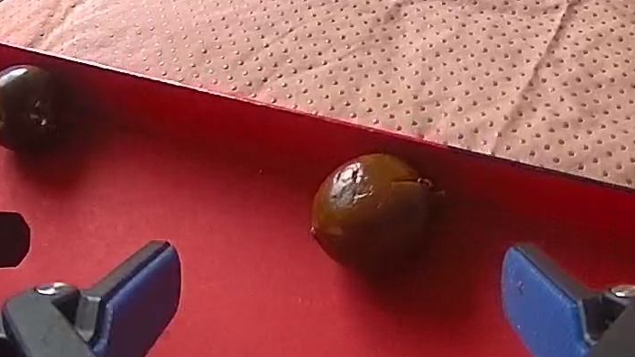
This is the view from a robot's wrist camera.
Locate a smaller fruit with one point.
(23, 109)
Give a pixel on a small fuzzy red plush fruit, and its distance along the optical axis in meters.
I can't spot any small fuzzy red plush fruit.
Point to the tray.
(208, 217)
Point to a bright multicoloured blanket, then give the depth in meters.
I don't see a bright multicoloured blanket.
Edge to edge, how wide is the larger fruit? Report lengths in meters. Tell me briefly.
About 0.036 m across.
